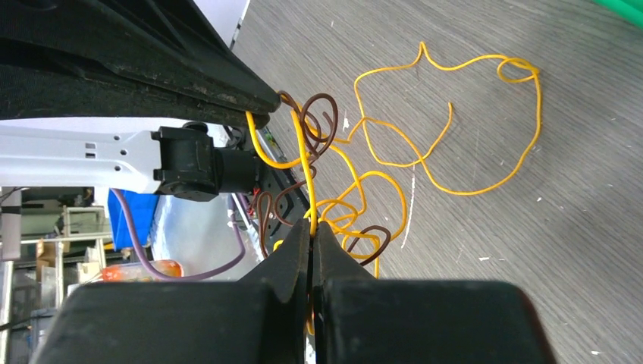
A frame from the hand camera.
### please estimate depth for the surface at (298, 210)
16.4 inches

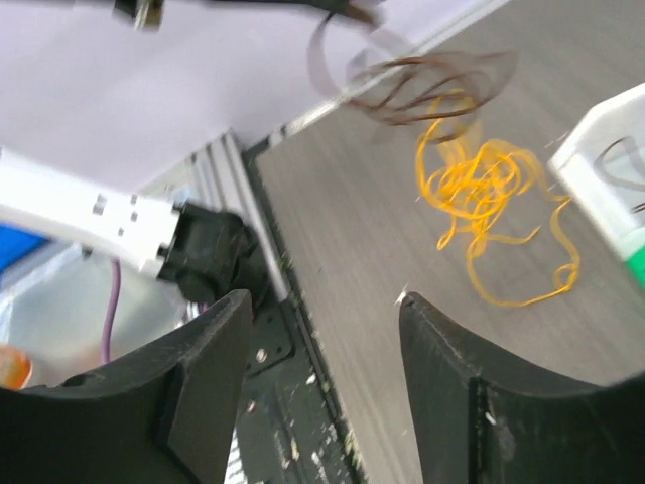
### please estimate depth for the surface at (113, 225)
15.4 inches

